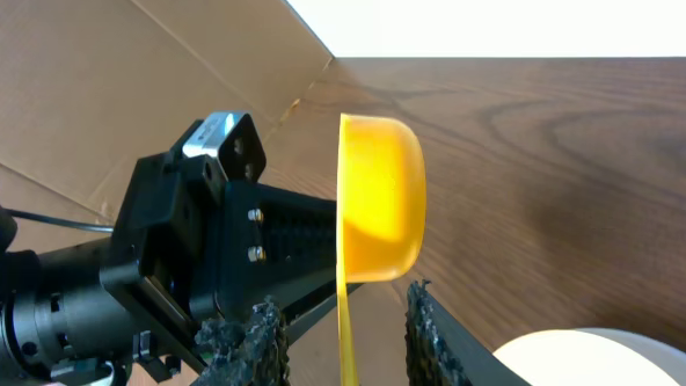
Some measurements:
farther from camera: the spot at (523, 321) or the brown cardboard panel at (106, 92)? the brown cardboard panel at (106, 92)
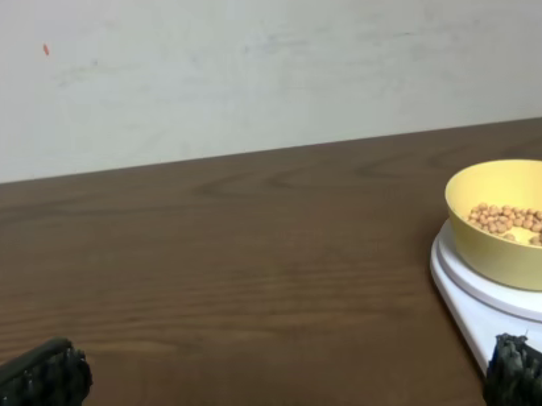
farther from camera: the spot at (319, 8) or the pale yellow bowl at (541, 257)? the spot at (319, 8)
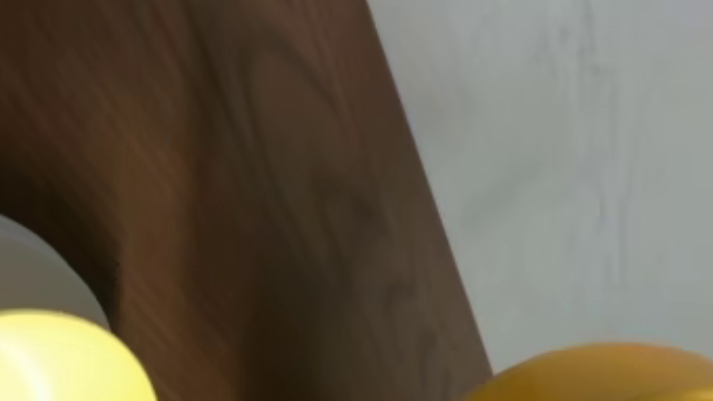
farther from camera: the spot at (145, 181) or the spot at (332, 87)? the spot at (332, 87)
